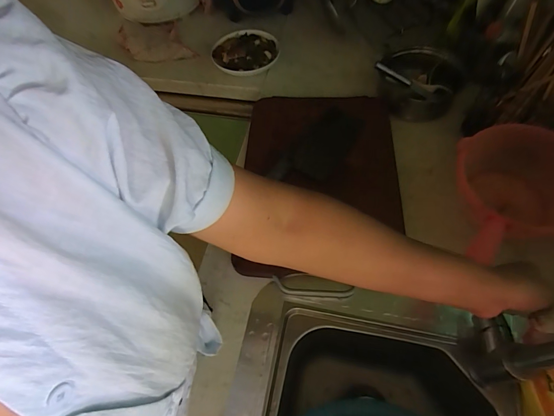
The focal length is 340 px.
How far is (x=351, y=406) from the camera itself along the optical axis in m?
0.45

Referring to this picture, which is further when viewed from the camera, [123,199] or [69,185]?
[123,199]

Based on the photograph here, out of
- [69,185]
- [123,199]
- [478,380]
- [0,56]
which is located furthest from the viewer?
[478,380]

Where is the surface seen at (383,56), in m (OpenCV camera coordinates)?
(0.239, -0.339, 0.756)

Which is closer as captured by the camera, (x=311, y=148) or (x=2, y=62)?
(x=2, y=62)

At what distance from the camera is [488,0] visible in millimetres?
710

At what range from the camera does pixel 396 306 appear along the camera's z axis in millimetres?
506

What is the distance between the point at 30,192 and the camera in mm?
169

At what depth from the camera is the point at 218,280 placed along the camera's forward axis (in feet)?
1.79

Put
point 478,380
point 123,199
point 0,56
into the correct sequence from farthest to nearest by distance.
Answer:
point 478,380 > point 123,199 > point 0,56

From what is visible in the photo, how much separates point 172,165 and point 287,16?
79.9 centimetres

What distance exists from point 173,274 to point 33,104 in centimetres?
14.1

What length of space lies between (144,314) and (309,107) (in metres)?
0.57

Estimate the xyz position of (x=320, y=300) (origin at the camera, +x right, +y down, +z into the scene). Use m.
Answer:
(0.067, 0.143, 0.523)

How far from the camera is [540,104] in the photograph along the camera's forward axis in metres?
0.55

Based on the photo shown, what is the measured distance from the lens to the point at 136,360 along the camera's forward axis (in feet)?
0.73

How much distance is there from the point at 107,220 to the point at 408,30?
823 millimetres

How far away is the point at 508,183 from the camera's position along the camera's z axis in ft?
1.95

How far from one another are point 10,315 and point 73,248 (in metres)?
0.04

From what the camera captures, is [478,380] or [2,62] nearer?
[2,62]

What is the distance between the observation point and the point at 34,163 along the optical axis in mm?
165

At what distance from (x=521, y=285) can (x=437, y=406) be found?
0.36 m

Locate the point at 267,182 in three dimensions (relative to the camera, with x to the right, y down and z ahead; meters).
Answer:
(-0.009, -0.023, 0.299)
